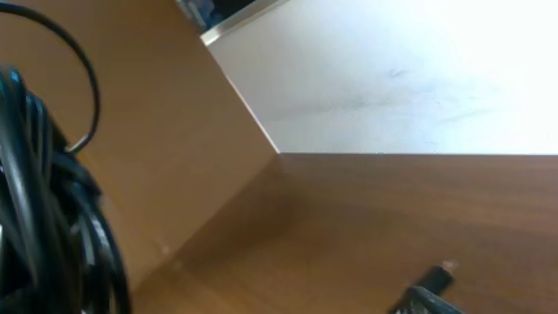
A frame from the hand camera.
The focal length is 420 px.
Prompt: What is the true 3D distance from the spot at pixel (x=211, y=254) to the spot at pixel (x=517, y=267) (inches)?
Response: 23.6 in

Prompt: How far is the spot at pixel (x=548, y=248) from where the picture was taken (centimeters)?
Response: Around 51.8 cm.

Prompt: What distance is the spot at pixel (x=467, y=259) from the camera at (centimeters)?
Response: It's about 56.2 cm away.

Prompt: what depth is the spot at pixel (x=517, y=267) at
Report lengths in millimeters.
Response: That's 517 mm.

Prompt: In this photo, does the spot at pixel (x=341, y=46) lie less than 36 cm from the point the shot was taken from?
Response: nope

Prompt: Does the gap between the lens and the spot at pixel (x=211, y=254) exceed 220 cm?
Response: nope

